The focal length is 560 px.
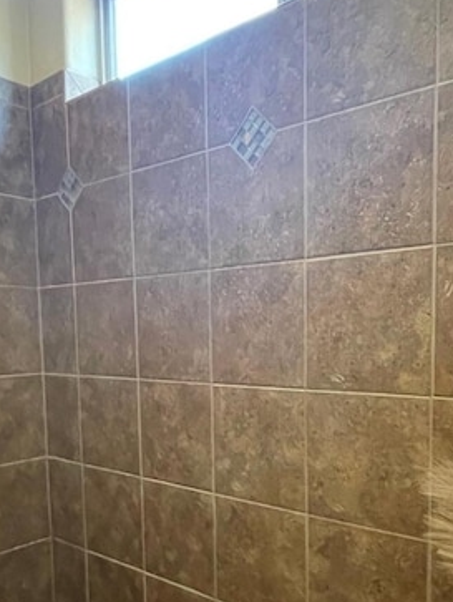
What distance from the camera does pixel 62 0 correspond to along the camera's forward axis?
1842mm

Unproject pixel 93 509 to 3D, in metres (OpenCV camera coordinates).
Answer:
(-0.41, 0.66, 1.67)

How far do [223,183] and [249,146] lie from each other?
10 centimetres

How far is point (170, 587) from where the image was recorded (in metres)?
1.45

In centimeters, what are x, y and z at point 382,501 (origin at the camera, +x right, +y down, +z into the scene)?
(32, 41, 106)

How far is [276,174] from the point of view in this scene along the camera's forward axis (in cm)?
128

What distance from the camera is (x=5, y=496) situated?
1720 millimetres

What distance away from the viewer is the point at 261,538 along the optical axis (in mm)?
1252

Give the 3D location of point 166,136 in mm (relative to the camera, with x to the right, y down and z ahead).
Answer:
(-146, -397, 1518)

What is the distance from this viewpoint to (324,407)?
1160mm

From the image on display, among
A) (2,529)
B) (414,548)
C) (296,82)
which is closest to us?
(414,548)

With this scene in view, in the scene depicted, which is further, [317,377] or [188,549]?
[188,549]

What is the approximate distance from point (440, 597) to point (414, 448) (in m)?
0.29

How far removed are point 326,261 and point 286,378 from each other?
269 mm

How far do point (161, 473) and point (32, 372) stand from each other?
612 millimetres

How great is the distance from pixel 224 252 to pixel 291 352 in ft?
0.99

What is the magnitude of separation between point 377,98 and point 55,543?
162 centimetres

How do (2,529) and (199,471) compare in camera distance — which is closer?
(199,471)

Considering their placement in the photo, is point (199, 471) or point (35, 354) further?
point (35, 354)

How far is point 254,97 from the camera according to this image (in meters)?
1.34

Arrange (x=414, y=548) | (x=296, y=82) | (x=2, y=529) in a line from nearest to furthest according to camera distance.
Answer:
(x=414, y=548) < (x=296, y=82) < (x=2, y=529)

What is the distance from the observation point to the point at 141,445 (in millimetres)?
1536

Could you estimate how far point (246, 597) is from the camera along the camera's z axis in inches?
50.2
